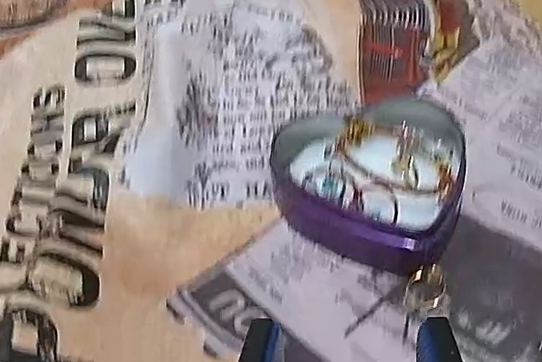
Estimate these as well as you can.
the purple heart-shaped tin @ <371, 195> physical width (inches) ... 3.6
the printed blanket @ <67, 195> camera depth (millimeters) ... 240
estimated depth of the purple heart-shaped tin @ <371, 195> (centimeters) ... 26.2
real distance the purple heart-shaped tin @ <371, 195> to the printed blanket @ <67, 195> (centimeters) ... 14.9
